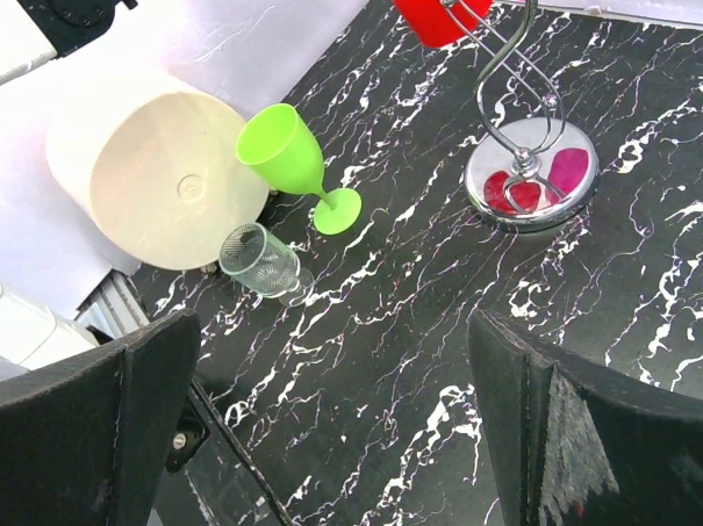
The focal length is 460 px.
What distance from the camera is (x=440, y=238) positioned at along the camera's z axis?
539 mm

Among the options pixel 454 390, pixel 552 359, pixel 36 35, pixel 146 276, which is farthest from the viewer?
pixel 146 276

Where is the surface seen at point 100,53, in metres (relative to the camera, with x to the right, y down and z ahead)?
(-0.357, -0.298, 0.650)

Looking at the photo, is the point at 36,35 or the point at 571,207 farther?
the point at 571,207

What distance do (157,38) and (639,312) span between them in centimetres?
72.7

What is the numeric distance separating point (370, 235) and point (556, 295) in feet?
0.78

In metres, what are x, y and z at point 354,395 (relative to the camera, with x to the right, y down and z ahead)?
(0.004, 0.144, 0.498)

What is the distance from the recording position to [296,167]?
508mm

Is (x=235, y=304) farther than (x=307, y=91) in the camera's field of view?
No

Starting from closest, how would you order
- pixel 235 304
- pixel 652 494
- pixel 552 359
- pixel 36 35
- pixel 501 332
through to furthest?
1. pixel 652 494
2. pixel 552 359
3. pixel 501 332
4. pixel 36 35
5. pixel 235 304

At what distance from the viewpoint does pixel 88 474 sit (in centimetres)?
8.4

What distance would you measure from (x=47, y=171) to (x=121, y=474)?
73.4 centimetres

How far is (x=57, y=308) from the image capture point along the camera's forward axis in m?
0.79

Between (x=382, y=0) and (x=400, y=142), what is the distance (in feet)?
1.17

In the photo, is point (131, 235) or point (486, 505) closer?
point (486, 505)

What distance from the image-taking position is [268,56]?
2.634ft

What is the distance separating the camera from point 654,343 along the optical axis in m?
0.39

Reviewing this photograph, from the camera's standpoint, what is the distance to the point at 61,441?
0.249 feet

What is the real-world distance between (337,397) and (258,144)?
0.30 metres

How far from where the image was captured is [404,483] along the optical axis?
433mm

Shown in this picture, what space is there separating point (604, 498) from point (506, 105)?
588 mm

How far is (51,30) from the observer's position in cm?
36.5

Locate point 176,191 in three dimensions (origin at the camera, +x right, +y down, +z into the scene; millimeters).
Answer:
(-219, -90, 573)
